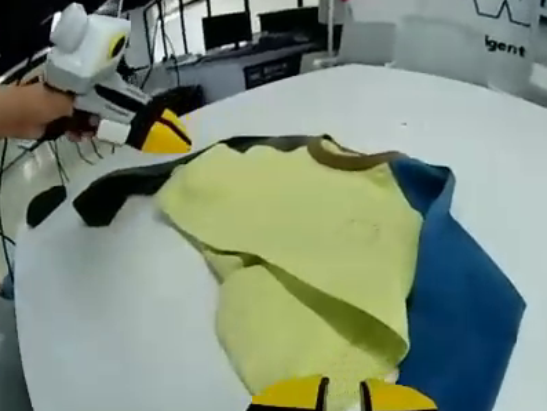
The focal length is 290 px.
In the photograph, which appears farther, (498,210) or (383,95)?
(383,95)

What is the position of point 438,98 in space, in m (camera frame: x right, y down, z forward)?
(0.367, -0.265, 0.570)

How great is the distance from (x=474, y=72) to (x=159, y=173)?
1505mm

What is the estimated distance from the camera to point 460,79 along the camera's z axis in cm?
116.7

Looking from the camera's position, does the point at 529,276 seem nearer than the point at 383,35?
Yes

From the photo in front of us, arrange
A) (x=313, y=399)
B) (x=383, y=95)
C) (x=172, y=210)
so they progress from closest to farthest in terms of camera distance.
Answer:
(x=313, y=399) < (x=172, y=210) < (x=383, y=95)

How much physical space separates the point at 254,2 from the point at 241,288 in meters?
4.633

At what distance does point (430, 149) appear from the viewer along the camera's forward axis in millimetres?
345

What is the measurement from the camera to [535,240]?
0.607 ft

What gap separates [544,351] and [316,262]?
0.581 ft

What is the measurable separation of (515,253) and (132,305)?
1.060 feet

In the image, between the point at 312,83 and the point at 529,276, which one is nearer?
the point at 529,276

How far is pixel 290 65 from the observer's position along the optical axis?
7.506 ft

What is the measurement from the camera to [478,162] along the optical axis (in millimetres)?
309

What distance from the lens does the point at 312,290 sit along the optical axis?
0.181 m

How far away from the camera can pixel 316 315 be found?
0.173 m

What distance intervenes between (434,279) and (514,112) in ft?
2.117

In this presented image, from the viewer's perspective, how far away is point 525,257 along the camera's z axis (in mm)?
173

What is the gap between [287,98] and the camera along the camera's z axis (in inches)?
24.89

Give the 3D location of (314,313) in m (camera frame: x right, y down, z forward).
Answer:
(0.025, 0.068, 0.174)

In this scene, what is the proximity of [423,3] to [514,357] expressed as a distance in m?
2.648

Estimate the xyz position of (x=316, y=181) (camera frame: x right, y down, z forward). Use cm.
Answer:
(4.4, -2.6, 30.4)

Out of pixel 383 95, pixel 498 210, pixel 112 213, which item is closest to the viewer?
pixel 498 210
